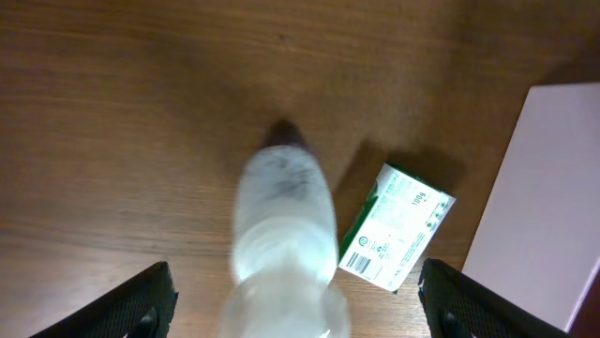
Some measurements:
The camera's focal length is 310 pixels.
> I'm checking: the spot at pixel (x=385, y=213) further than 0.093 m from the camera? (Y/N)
Y
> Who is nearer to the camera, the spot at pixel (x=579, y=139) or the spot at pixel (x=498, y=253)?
spot at pixel (x=579, y=139)
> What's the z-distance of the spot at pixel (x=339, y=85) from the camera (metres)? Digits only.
0.227
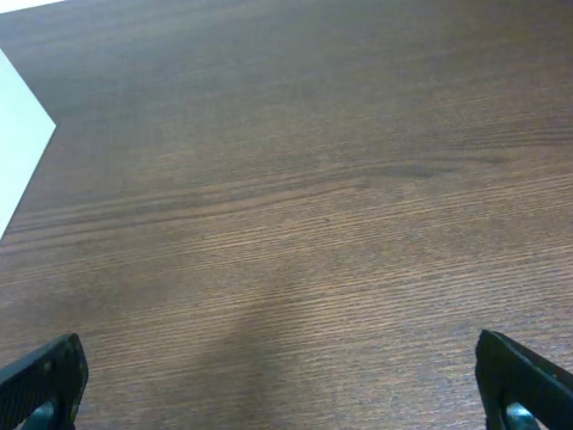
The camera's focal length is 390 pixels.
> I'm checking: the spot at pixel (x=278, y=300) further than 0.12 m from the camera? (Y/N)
Y
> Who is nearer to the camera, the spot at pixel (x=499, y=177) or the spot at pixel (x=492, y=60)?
spot at pixel (x=499, y=177)
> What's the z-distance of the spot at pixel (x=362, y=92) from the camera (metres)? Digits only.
0.330
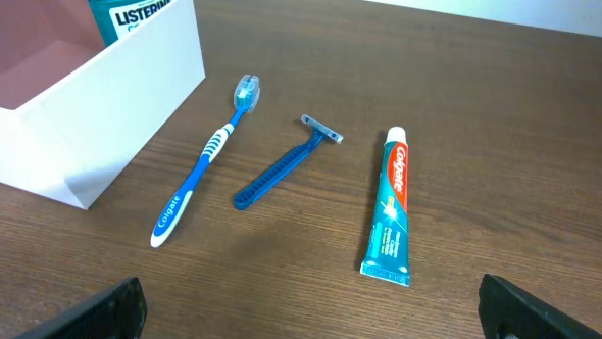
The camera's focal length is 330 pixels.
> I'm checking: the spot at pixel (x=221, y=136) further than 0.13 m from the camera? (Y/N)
Y
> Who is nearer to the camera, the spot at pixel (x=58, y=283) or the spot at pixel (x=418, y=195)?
spot at pixel (x=58, y=283)
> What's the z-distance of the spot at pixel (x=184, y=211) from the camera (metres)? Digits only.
0.256
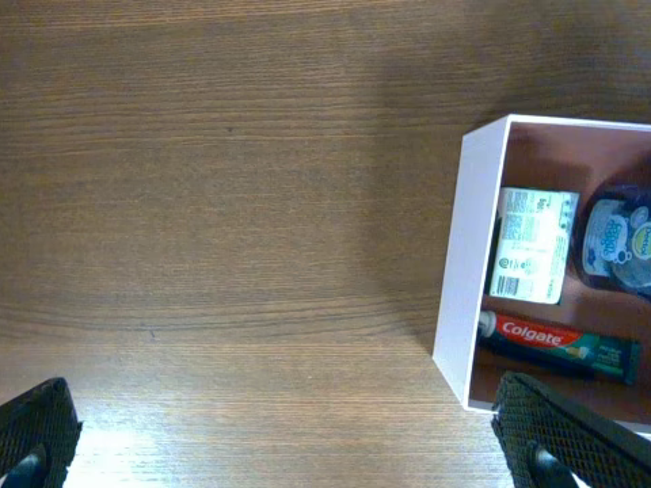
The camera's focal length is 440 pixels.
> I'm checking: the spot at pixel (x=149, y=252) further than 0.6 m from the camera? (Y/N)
N
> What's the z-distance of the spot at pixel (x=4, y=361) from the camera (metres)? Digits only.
0.397
